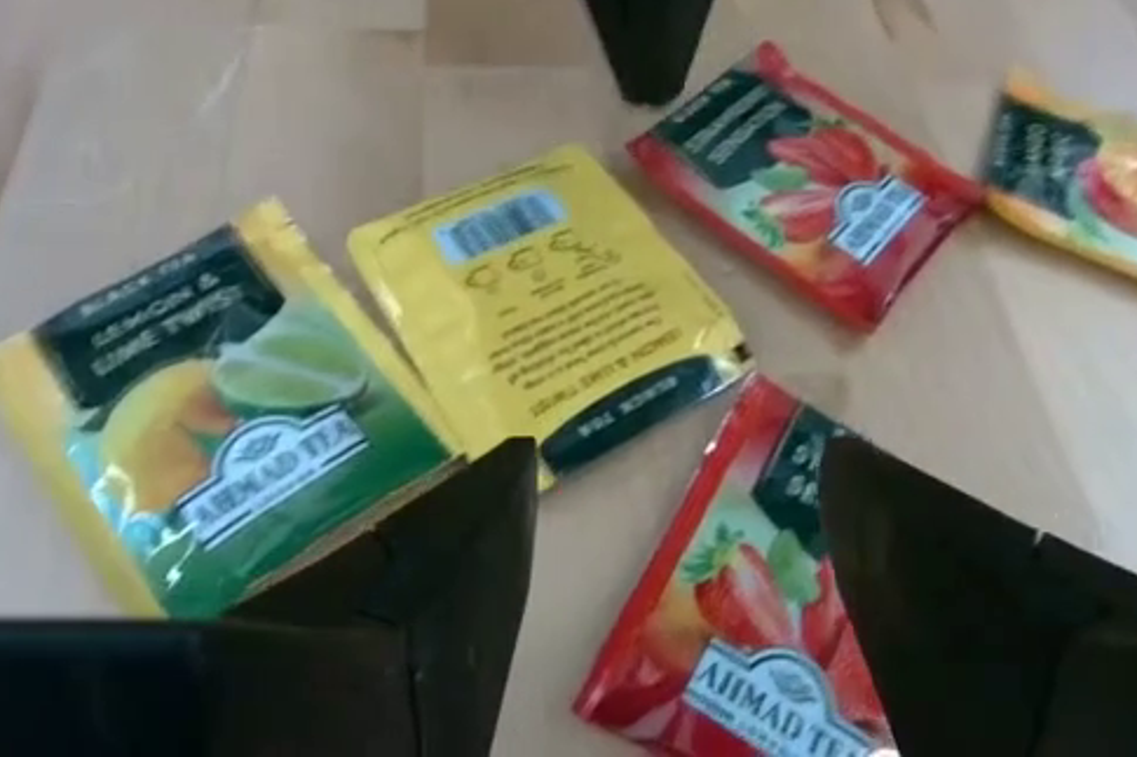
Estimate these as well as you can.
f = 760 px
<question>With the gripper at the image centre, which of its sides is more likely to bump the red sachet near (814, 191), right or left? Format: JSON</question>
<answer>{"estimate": "right"}</answer>
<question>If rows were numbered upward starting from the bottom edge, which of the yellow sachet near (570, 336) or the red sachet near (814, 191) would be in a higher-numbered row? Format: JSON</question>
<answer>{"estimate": "the red sachet"}</answer>
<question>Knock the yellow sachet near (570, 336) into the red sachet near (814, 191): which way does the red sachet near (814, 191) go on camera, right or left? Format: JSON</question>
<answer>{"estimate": "right"}</answer>
